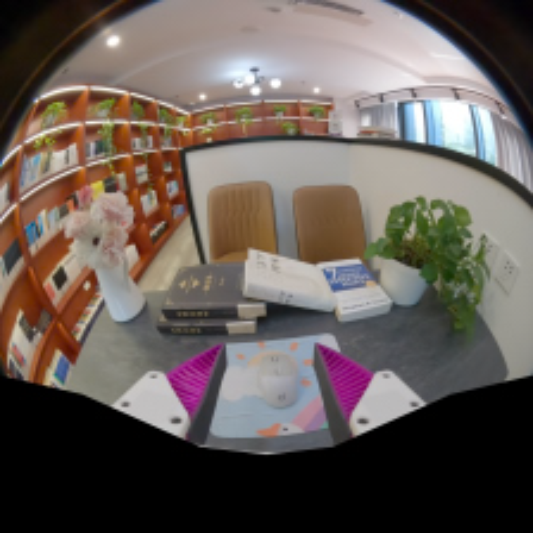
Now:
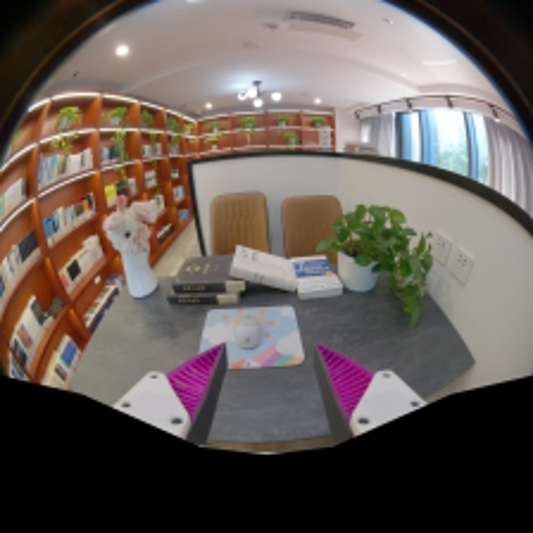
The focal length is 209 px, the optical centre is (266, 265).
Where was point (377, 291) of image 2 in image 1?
[423, 303]
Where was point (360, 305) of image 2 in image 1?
[411, 325]
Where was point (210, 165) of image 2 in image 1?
[207, 153]
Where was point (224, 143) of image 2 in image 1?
[219, 136]
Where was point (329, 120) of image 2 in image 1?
[328, 110]
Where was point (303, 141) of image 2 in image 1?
[301, 131]
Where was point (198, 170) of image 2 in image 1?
[193, 159]
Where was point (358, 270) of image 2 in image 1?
[408, 279]
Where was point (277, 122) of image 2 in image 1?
[274, 112]
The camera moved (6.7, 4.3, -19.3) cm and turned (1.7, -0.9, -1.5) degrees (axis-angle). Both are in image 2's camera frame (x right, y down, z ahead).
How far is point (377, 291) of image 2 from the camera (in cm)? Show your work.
Same point in image 1: (423, 303)
Lens distortion: too large to triangulate
Estimated depth ≈ 62.6 cm
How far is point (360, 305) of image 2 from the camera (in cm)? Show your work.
Same point in image 1: (411, 325)
Lens distortion: too large to triangulate
Estimated depth ≈ 57.9 cm
